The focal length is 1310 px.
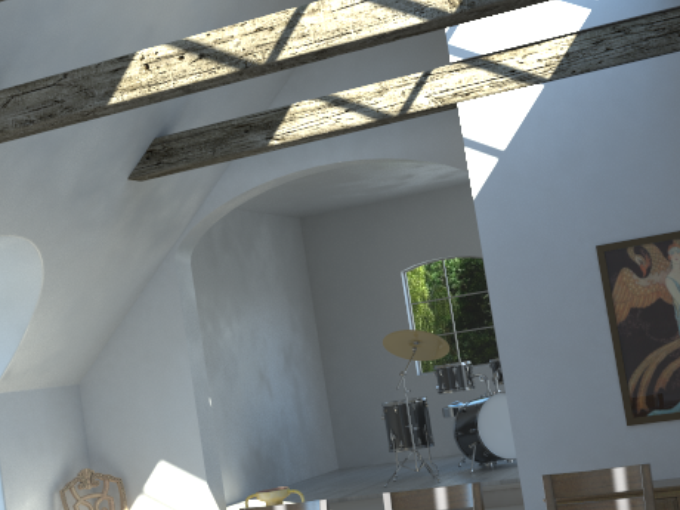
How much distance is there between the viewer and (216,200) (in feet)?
32.8

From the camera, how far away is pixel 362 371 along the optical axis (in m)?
15.0

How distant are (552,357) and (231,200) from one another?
3209 millimetres

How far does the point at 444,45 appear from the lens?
9.38m

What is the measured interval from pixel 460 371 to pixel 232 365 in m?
2.33

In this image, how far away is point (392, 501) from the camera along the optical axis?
6015 millimetres

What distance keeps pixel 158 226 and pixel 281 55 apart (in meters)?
3.66

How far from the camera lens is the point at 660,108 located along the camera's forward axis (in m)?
7.58

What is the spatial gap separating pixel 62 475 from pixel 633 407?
15.0 ft

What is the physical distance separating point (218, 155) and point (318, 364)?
6.79m

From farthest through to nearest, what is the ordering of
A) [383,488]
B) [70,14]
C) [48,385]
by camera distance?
[383,488] > [48,385] > [70,14]

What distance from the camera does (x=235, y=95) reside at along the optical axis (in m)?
9.32

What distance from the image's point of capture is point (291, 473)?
45.5 ft

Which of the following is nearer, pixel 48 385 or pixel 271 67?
pixel 271 67

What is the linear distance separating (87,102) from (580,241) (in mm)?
2967

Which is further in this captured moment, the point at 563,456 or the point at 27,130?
the point at 563,456

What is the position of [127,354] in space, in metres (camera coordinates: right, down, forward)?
(-1.67, 0.78, 10.25)

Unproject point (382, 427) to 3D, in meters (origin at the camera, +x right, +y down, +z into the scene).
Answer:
(0.47, 1.97, 14.92)

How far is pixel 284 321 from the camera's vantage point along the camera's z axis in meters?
14.4

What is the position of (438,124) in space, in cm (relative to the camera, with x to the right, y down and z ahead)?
(69, -92, 938)

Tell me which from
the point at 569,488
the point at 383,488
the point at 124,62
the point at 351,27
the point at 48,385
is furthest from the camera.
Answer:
the point at 383,488

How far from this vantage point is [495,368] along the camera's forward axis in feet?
40.9

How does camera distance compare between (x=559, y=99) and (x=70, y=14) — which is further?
(x=559, y=99)
